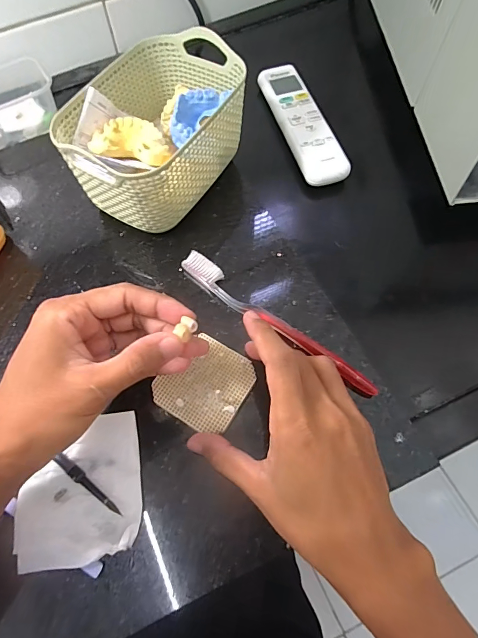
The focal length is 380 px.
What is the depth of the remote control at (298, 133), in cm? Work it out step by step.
Edge pixels: (275, 66), (332, 184)
Real size across the line of sight ~ 14.6 cm
Size in pixels = sqrt((332 - 275)**2 + (184 - 66)**2) = 131 px
Depth = focal length * real size / size in pixels = 380 * 14.6 / 131 = 42.4 cm
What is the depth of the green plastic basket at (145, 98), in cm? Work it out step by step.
Edge pixels: (89, 199), (236, 52)
Real size across the line of sight ~ 19.6 cm
Size in pixels = sqrt((236 - 89)**2 + (199 - 52)**2) = 208 px
Depth = focal length * real size / size in pixels = 380 * 19.6 / 208 = 35.8 cm
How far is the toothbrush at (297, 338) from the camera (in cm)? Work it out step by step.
Edge pixels: (185, 258), (370, 397)
Real size across the line of sight ~ 19.0 cm
Size in pixels = sqrt((370 - 185)**2 + (397 - 258)**2) = 231 px
Depth = focal length * real size / size in pixels = 380 * 19.0 / 231 = 31.3 cm
